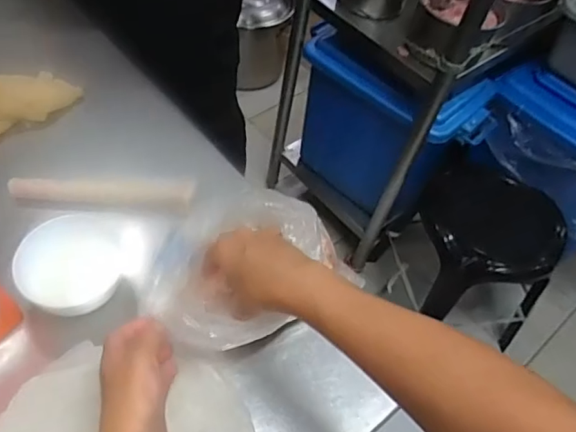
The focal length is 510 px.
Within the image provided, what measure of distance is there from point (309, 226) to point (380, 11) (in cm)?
79.1

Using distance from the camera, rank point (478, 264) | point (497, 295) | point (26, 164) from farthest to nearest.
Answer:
point (497, 295) → point (478, 264) → point (26, 164)

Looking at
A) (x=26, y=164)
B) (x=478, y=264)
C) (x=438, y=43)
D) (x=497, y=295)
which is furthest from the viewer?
(x=497, y=295)

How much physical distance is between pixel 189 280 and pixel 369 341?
19.6 cm

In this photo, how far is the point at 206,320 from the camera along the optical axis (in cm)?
46.2

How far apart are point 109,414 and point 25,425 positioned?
0.490 feet

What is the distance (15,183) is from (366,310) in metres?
0.44

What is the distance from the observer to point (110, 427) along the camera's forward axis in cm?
34.9

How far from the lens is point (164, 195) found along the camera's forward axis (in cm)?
60.8

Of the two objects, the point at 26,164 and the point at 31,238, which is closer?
the point at 31,238

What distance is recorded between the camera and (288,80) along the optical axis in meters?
1.36

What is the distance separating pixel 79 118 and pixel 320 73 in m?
0.77

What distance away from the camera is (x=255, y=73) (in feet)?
6.18

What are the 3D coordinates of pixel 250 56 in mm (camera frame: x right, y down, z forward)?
(-139, -594, 1873)

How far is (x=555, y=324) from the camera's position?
1.53 meters

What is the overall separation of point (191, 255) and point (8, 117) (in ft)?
1.15

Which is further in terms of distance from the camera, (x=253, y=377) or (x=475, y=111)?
(x=475, y=111)

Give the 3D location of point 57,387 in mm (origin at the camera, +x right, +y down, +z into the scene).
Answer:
(-213, 157, 470)

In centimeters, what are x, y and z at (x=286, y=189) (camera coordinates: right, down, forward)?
(-0.8, -8.9, 168.2)

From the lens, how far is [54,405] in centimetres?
46.2

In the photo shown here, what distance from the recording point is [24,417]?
0.45m

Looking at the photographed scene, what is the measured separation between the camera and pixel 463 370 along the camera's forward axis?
0.32 metres

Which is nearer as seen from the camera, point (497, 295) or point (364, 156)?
point (364, 156)
